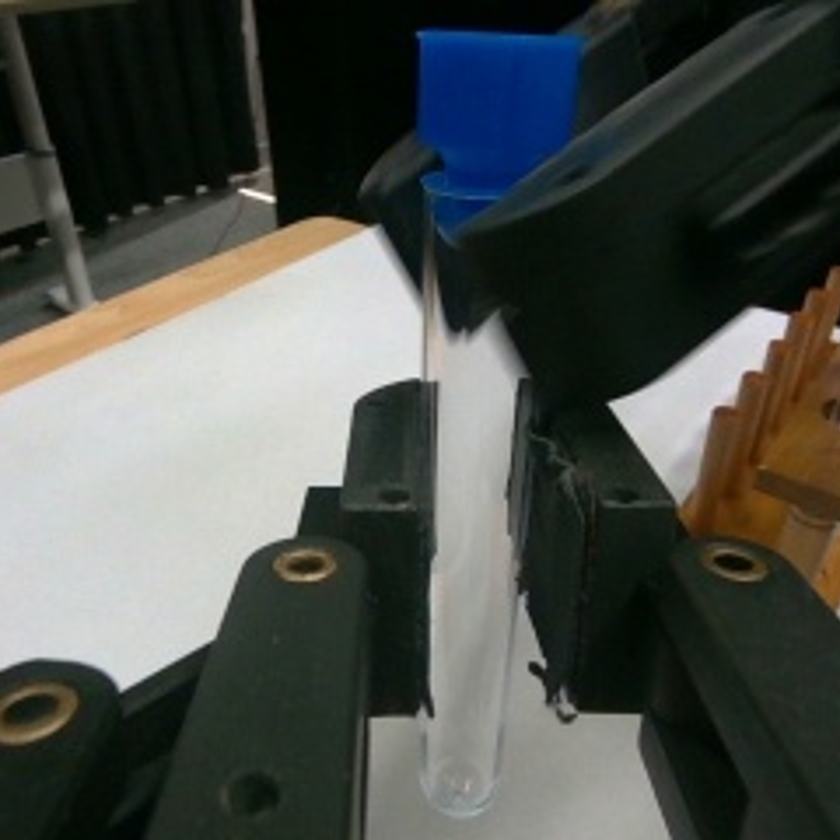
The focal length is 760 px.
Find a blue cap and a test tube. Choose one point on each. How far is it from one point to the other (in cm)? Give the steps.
Blue cap: at (498, 110), depth ≈ 6.4 cm
Test tube: at (467, 579), depth ≈ 8.9 cm
Difference in the image plane ≈ 4.5 cm
Depth difference = 8.9 - 6.4 = 2.5 cm
Straight-line distance = sqrt(difference in the image plane^2 + depth difference^2) = sqrt(4.5^2 + 2.5^2) = 5.1 cm
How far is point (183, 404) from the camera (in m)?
0.41
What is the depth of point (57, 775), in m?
0.05
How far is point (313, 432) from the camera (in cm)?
39.2
